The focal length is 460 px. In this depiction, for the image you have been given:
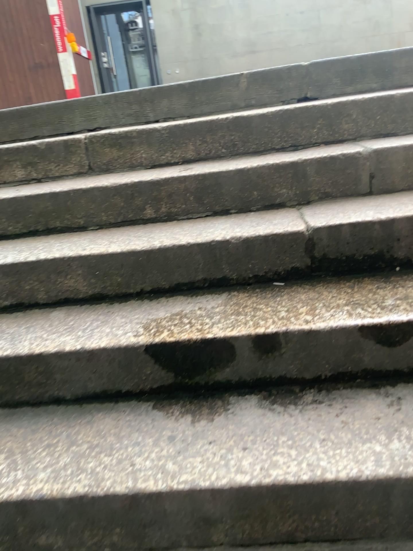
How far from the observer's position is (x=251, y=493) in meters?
0.96

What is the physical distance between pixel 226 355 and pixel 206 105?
54.6 inches

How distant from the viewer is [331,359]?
1203mm

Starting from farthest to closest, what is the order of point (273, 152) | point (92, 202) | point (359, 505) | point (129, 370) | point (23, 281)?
1. point (273, 152)
2. point (92, 202)
3. point (23, 281)
4. point (129, 370)
5. point (359, 505)

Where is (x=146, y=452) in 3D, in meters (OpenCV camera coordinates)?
(-0.14, 0.42, 1.05)

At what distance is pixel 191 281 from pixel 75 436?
61 cm

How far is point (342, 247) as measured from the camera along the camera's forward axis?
1438 mm

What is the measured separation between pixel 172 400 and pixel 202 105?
1.48 metres

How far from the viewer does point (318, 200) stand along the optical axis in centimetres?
167

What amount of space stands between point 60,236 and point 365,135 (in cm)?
128

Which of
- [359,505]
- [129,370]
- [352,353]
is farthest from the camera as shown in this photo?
[129,370]

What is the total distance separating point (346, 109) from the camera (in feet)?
6.12

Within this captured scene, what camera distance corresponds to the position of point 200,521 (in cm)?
97

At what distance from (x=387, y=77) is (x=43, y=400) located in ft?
6.29

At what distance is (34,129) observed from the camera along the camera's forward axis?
2.24 metres

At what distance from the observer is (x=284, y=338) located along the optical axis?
118 centimetres

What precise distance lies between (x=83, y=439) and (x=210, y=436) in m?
0.32

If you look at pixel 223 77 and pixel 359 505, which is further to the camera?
pixel 223 77

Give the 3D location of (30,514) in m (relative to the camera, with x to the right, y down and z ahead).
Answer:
(-0.40, 0.56, 1.04)

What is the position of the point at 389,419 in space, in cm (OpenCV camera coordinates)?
(43, 35, 106)

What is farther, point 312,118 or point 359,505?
point 312,118

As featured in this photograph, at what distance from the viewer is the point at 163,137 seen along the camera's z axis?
195 cm

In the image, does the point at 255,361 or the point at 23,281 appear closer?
the point at 255,361
